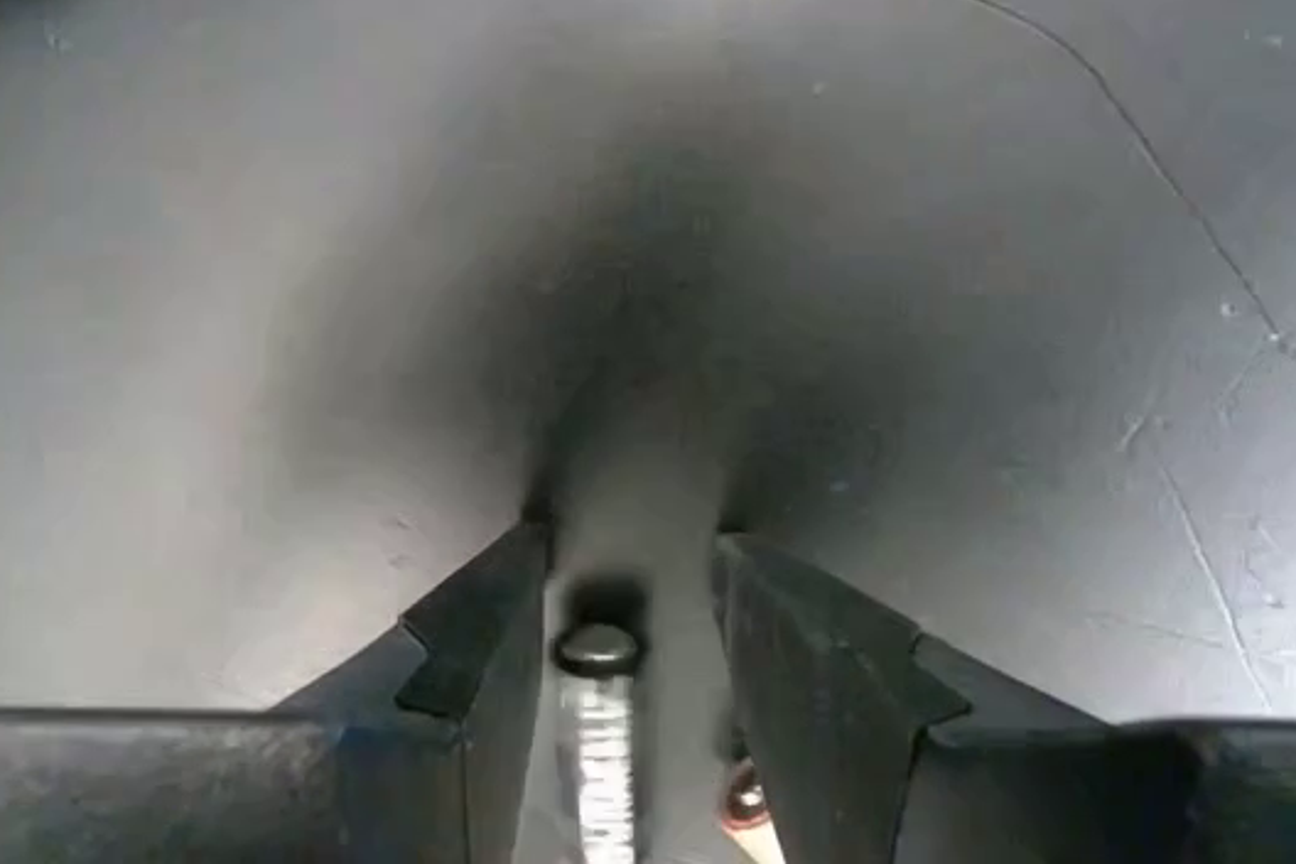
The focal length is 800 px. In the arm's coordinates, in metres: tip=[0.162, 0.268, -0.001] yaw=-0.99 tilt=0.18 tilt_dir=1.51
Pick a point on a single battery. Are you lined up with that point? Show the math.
Single battery: at (602, 720)
Where the gripper would land: (635, 568)
Gap right in the picture ≈ -0.003 m
Gap up in the picture ≈ -0.022 m
Picture right, in the arm's axes = (cos(yaw), sin(yaw)) = (cos(-0.99), sin(-0.99)) = (0.549, -0.836)
Picture up, in the arm's axes = (-sin(yaw), cos(yaw)) = (0.836, 0.549)
Move = gap right × picture right + gap up × picture up = -0.003 × (0.549, -0.836) + (-0.022) × (0.836, 0.549) = (-0.020, -0.010) m
Goal = tip + move = (0.162, 0.268) + (-0.020, -0.010) = (0.142, 0.258) m
Length of the move = √((-0.020)² + (-0.010)²) = 0.022 m
Lined up (within 0.02 m)? 0.022 ≥ 0.02, so no
